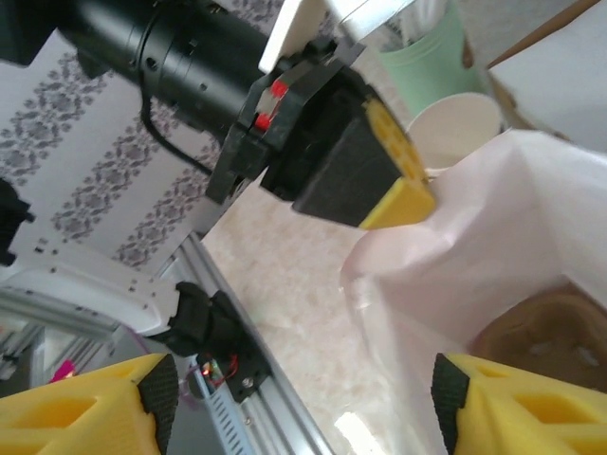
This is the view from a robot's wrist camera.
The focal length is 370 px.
> Depth check: which is nearer the camera, pixel (179, 353) or pixel (297, 265)? Format: JSON
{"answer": "pixel (179, 353)"}
> Let me know the depth of pixel (392, 142). [mm] Format: JSON
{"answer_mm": 176}
> Does pixel (38, 287) lie farther from the camera than pixel (66, 309)? Format: JSON
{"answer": false}
> Under 350 mm from the camera, pixel (187, 269)? Format: JSON
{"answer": false}
> does pixel (119, 14) sit further than 400 mm away from the lens
Format: JSON
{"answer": false}
> Taking depth into account, what's the distance between pixel (297, 265) and pixel (392, 142) in mm? Format: JSON
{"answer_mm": 427}
> Please compute the straight-line distance between pixel (179, 353) and pixel (187, 269). [mm] Format: JSON
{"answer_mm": 289}
